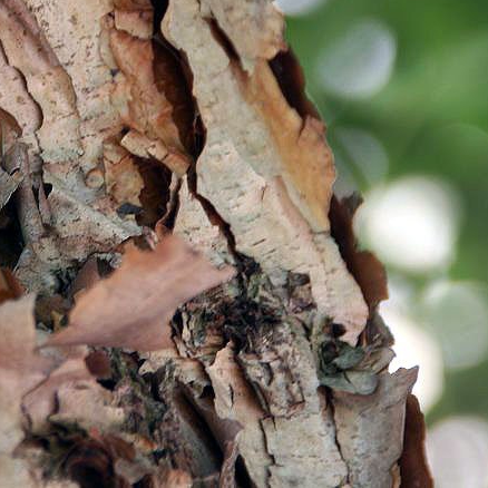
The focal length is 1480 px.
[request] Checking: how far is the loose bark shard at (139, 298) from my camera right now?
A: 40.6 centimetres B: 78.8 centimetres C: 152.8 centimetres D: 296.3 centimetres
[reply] A
